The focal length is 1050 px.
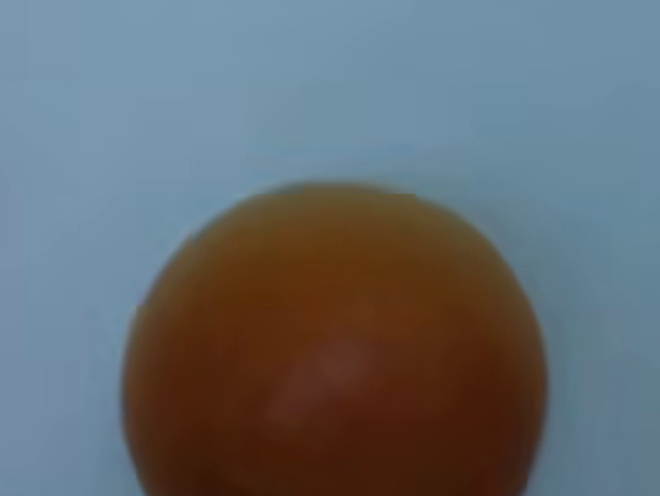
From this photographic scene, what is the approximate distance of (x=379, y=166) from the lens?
189 mm

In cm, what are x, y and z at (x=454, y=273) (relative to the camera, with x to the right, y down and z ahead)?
(1.9, 0.4, 15.5)

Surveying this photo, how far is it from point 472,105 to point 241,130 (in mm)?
41

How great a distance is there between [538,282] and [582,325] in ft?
0.038

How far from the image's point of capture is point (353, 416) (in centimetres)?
14.3

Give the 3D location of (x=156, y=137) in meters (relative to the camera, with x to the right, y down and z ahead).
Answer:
(-0.030, -0.019, 0.190)

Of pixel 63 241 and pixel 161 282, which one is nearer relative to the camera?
pixel 161 282

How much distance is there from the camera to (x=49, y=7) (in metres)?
0.187

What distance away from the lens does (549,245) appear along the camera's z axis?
191 mm

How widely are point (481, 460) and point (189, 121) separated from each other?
0.081 metres

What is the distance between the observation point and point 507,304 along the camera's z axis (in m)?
0.160

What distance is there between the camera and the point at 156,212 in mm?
193

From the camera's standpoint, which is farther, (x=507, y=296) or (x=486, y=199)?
(x=486, y=199)

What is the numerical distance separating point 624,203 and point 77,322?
102mm

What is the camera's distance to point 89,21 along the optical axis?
0.187 meters

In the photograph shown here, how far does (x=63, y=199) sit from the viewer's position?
0.633ft

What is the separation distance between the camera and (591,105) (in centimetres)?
18.6

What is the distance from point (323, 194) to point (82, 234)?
5.1 cm

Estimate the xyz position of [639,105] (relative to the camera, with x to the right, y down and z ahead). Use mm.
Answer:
(55, -25, 185)

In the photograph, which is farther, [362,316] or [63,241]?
[63,241]
